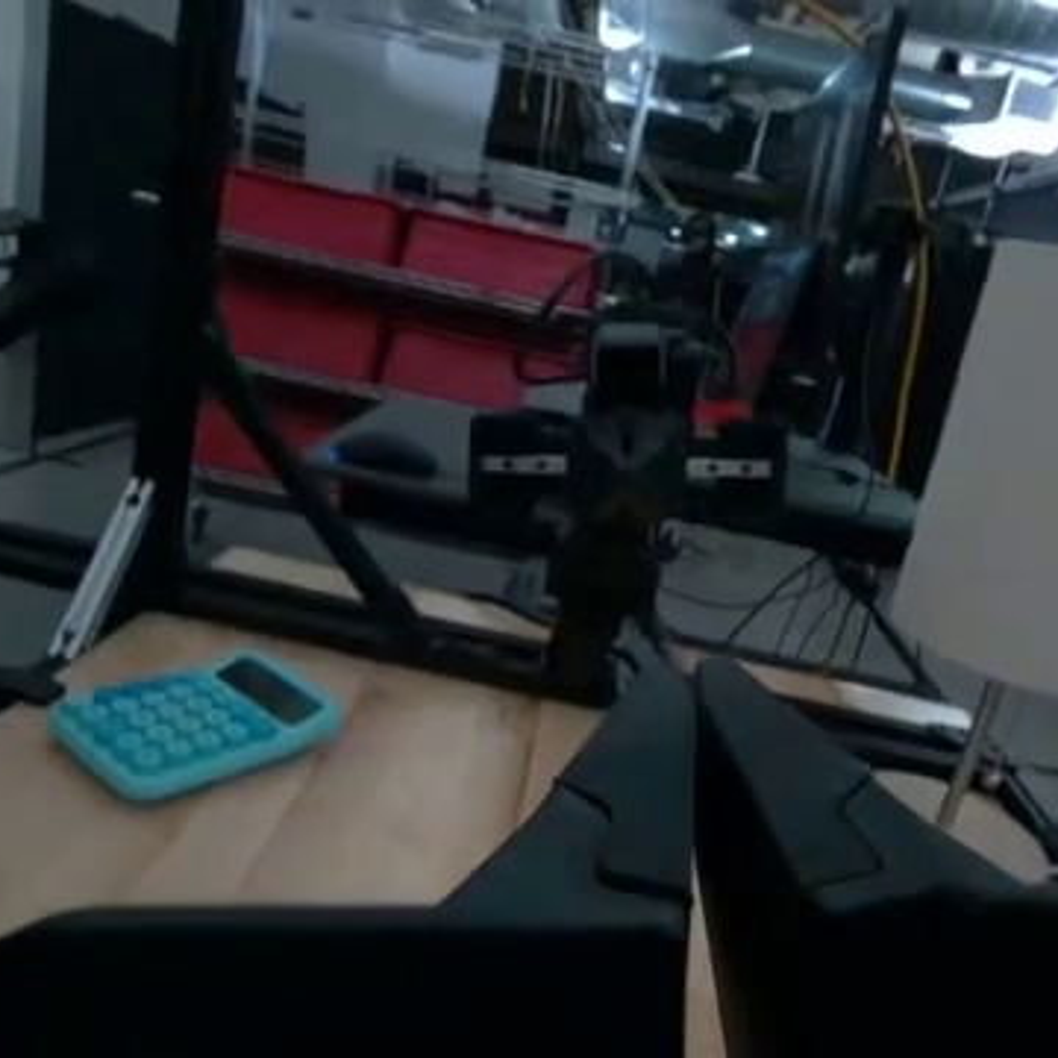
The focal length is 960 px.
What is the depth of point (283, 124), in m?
4.331
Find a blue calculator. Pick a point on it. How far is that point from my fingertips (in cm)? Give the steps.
Where the fingertips would meet: pixel (667, 698), depth ≈ 10.9 cm
Blue calculator: pixel (168, 733), depth ≈ 56.4 cm
Ahead = object depth - fingertip depth = 56.4 - 10.9 = 45.5 cm
Right of the fingertips ≈ -25.1 cm
Down from the fingertips ≈ 9.8 cm
Straight-line distance = √(ahead² + right² + down²) = √(45.5² + (-25.1)² + 9.8²) = 52.9 cm
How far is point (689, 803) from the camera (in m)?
0.074
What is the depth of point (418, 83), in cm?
438.0
